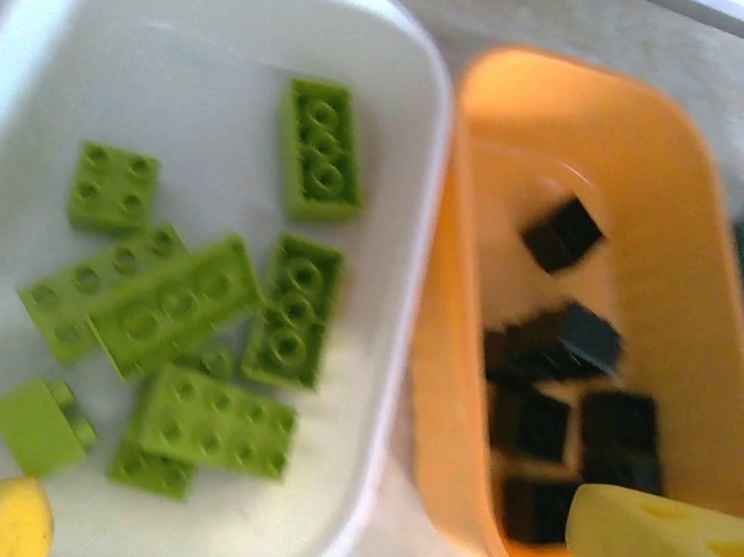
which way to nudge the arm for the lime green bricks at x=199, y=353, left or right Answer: left
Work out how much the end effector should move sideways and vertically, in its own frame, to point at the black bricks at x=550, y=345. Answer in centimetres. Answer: 10.2 cm right, then 3.7 cm down
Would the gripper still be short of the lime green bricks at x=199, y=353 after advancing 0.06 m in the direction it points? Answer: yes
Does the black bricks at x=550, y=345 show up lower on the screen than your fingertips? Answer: no
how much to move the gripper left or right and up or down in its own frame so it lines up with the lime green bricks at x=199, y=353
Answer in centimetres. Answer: 4.5 cm left, then 3.7 cm down
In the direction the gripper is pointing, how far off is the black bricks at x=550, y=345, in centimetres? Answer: ~12.7 cm
